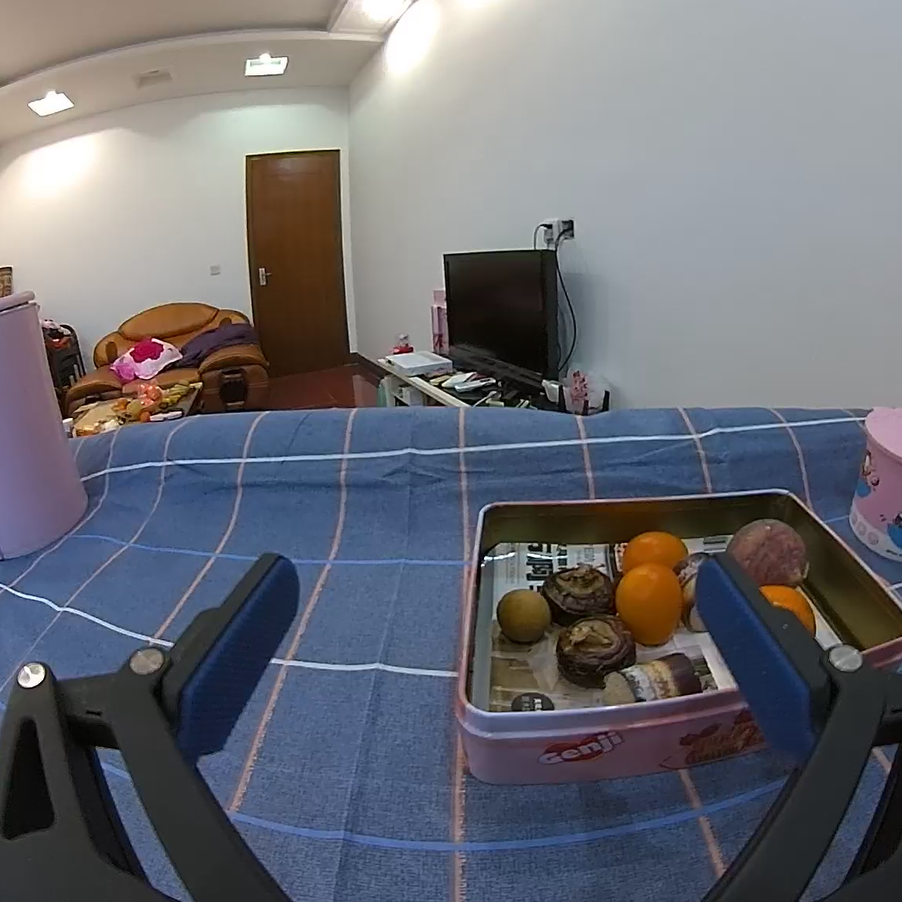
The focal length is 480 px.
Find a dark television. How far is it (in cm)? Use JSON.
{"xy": [501, 296], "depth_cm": 178.6}
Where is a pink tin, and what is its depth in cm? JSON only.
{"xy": [601, 742], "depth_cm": 13.7}
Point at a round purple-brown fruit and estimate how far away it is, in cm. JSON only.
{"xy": [767, 547], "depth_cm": 21.9}
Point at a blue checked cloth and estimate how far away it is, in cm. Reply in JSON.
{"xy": [340, 774], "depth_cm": 14.7}
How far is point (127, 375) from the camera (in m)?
2.559
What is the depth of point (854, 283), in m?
0.800
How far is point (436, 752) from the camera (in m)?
0.163
